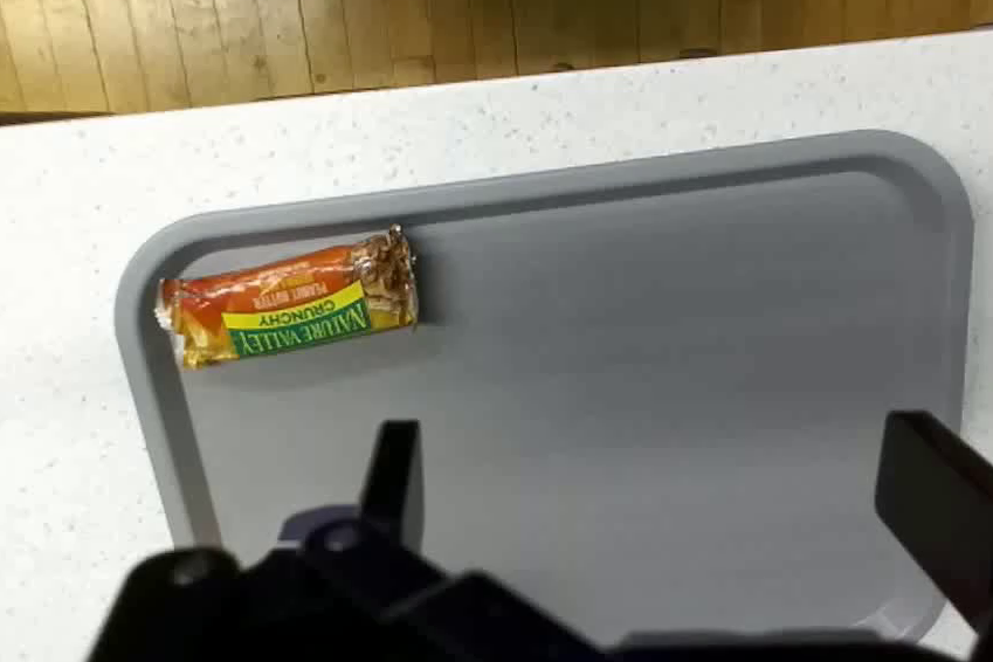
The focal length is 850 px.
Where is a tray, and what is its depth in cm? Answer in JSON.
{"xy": [694, 307], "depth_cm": 43.2}
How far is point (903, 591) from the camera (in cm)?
48.8
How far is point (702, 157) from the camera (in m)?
0.394
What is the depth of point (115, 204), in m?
0.409
